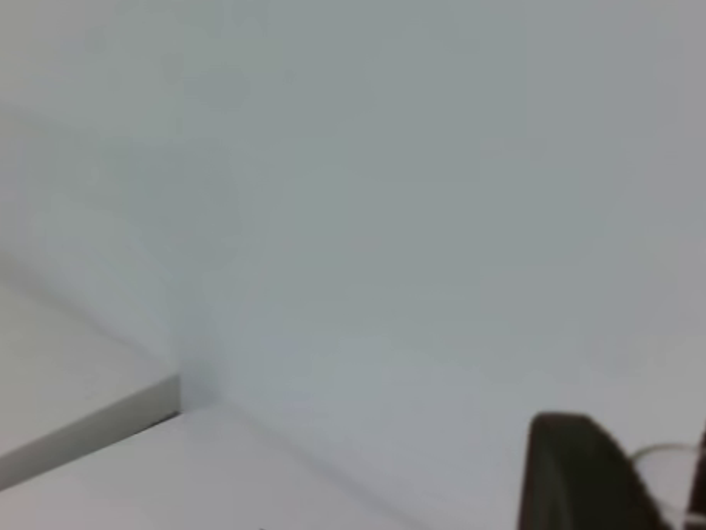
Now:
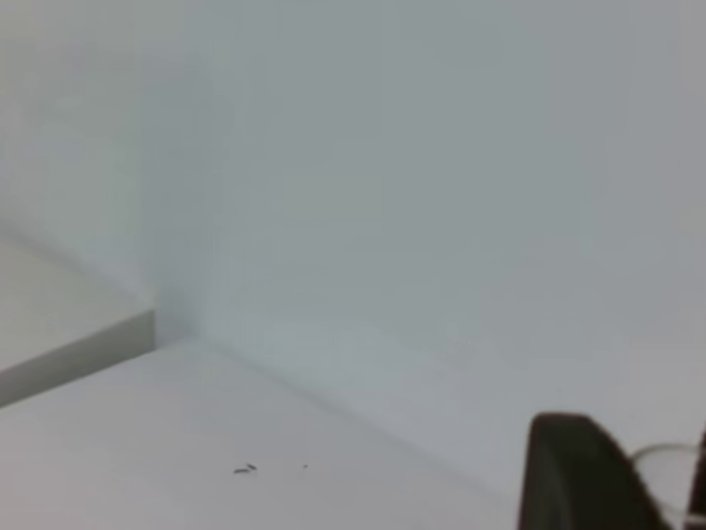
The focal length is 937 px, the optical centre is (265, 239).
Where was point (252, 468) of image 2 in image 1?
out of view
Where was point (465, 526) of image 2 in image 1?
out of view
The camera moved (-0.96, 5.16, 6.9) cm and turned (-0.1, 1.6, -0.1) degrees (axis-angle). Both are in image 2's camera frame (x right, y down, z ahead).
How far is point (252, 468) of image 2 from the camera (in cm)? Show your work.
In image 1: out of view, so can't triangulate
Estimated depth ≈ 46.8 cm
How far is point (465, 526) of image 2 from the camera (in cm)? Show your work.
In image 1: out of view, so can't triangulate
Estimated depth ≈ 44.1 cm
